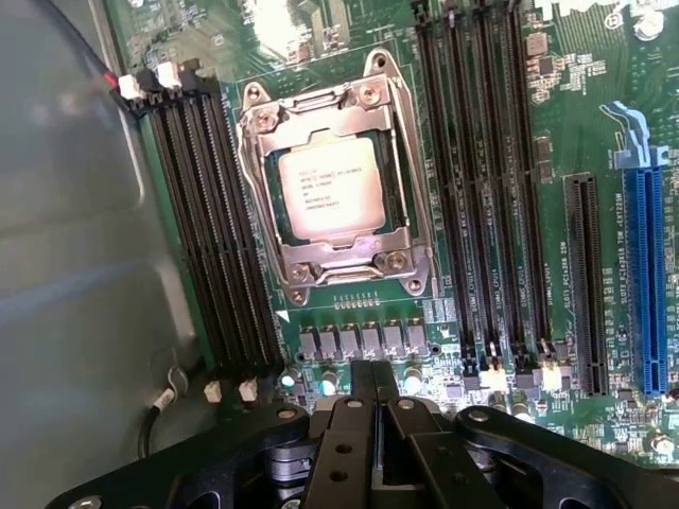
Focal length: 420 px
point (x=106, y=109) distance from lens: 7.4 inches
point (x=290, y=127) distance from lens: 7.0 inches
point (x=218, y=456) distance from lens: 3.4 inches
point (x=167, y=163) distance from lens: 7.9 inches
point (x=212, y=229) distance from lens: 8.1 inches
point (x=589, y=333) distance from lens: 6.5 inches
